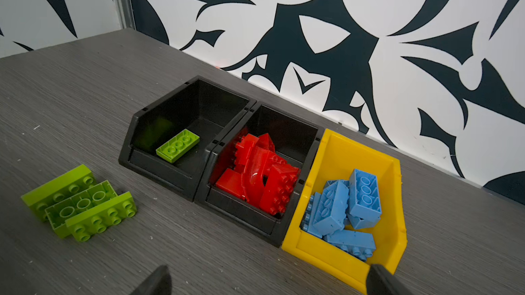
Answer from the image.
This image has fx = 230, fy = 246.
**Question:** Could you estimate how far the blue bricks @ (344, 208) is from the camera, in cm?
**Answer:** Around 27.4 centimetres

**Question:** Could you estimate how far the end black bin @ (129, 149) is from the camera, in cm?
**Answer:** Around 30.8 centimetres

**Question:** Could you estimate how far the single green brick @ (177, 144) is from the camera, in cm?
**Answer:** Around 36.9 centimetres

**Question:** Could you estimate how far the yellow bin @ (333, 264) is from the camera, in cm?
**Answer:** Around 25.3 centimetres

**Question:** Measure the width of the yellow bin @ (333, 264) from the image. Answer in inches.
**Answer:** Around 4.8 inches

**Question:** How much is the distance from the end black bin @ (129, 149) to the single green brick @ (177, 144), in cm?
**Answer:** Around 7.2 centimetres

